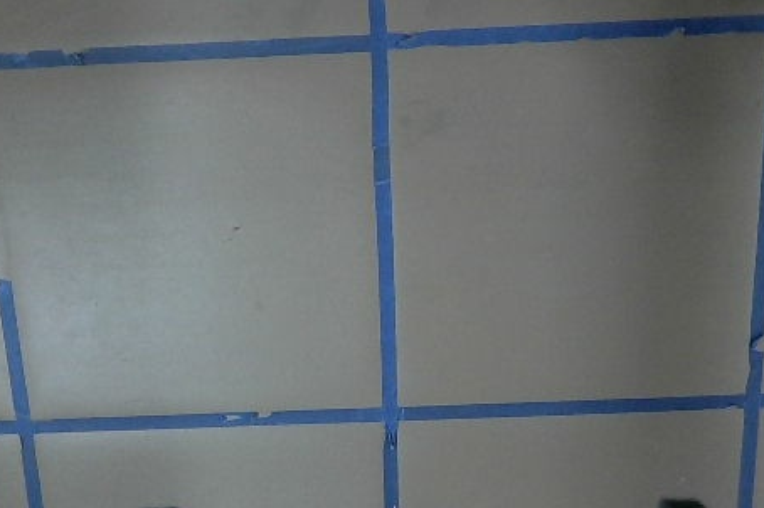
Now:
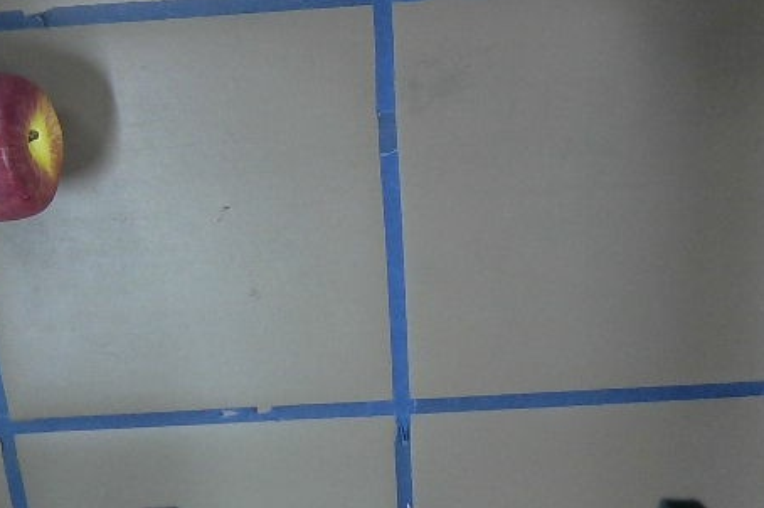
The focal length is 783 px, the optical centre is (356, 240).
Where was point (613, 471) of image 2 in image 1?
[583, 478]
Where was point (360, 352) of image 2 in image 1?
[354, 362]
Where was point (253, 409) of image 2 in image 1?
[254, 414]
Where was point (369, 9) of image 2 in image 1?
[367, 55]
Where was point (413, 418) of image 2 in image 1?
[400, 424]
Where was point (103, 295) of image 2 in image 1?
[122, 305]
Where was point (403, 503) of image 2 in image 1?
[389, 505]
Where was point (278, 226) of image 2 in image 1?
[282, 245]
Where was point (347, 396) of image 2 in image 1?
[341, 403]
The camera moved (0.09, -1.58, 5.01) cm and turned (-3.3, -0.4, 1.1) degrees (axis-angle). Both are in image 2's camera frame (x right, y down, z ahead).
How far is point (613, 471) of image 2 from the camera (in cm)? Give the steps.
In image 1: (583, 478)
Lens distortion: small
With the camera's turn undone = (583, 478) rotated by (3.3, 0.4, -1.1) degrees = (589, 426)
Shift in y = 426 - 471 = -45 px
Pixels from centre = 426 - 240 = 186 px
Depth = (focal length * move down - pixels from centre * move ahead) / shift = (783 * (-1.58) - 186 * 5.01) / (-45) = (-1237.14 - 931.86) / (-45) = -2169 / (-45) = 48.2 cm
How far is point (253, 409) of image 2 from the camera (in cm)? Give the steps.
In image 1: (254, 414)
Lens distortion: small
With the camera's turn undone = (254, 414) rotated by (3.3, 0.4, -1.1) degrees = (264, 369)
Shift in y = 369 - 409 = -40 px
Pixels from centre = 369 - 240 = 129 px
Depth = (focal length * move down - pixels from centre * move ahead) / shift = (783 * (-1.58) - 129 * 5.01) / (-40) = (-1237.14 - 646.29) / (-40) = -1883.43 / (-40) = 47.1 cm
